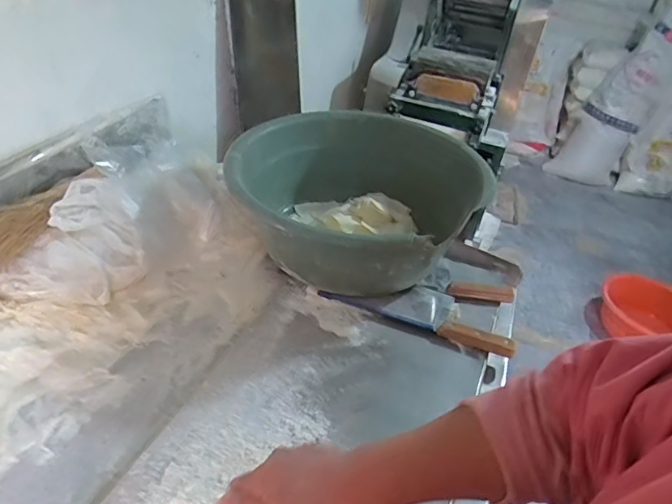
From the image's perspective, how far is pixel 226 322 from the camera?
836 mm

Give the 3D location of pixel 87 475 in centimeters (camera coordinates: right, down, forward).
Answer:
(-29.3, 26.4, 59.4)

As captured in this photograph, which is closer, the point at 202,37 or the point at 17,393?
the point at 17,393

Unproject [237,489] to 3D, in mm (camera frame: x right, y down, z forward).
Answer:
(-81, 197, 418)

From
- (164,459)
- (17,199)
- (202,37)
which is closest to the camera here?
(164,459)

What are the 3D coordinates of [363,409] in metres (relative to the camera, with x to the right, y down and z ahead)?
(0.038, 0.217, 0.693)

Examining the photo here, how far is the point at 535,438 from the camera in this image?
1.196ft

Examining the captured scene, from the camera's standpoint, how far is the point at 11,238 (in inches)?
29.39

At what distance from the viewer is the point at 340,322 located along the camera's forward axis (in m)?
0.848

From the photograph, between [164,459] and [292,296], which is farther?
[292,296]

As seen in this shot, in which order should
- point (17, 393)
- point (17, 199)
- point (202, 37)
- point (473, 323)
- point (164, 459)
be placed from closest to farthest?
point (164, 459)
point (17, 393)
point (17, 199)
point (473, 323)
point (202, 37)

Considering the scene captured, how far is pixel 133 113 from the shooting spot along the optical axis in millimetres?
1004

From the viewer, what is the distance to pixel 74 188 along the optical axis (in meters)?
0.787

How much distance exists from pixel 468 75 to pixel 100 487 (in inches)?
82.19

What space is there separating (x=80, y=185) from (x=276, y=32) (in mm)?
983

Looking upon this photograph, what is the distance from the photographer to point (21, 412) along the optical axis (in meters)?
0.651

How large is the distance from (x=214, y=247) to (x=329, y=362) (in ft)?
1.152

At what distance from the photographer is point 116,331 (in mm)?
774

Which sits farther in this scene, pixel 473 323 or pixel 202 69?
pixel 202 69

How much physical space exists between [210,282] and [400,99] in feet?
4.854

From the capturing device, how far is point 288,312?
84.2 centimetres

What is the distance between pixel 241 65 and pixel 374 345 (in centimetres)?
105.8

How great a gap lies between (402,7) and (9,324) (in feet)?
6.777
